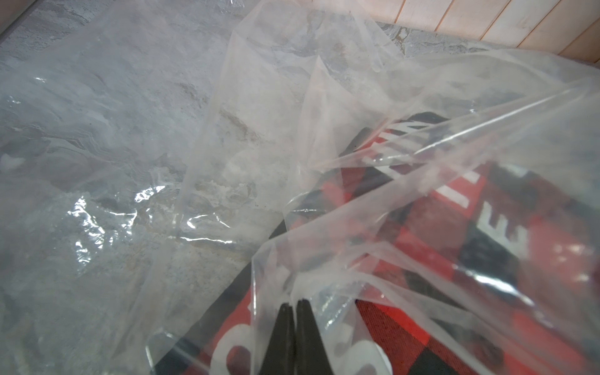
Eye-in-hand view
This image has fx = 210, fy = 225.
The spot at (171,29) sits 27.5 cm from the camera.
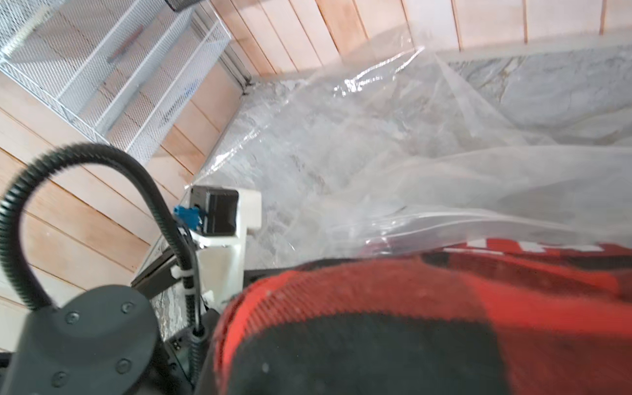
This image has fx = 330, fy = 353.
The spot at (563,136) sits 40.2 cm from the camera.
